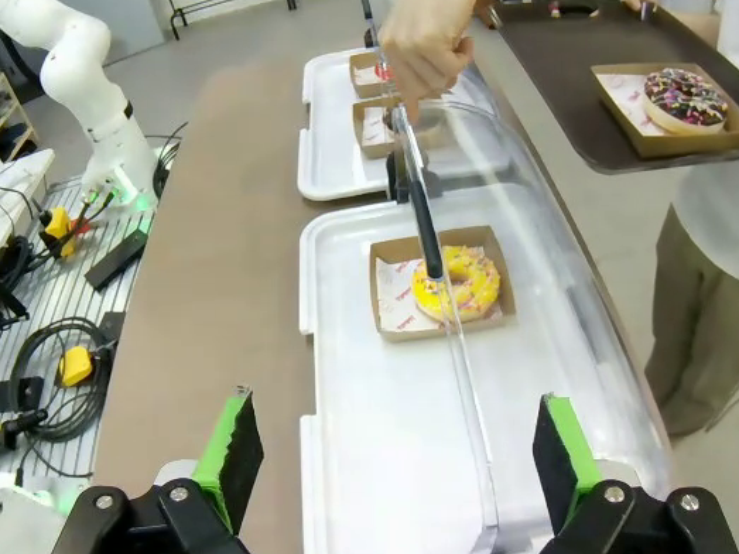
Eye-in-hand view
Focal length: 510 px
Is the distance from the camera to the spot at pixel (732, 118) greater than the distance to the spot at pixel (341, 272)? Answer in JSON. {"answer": false}
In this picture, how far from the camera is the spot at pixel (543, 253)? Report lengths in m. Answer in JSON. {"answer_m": 0.573}
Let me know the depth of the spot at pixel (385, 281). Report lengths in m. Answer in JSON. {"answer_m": 0.590}
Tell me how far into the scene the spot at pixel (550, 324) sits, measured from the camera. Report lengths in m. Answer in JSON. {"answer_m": 0.520}
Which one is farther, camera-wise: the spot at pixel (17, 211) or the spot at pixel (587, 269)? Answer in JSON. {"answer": "spot at pixel (17, 211)"}
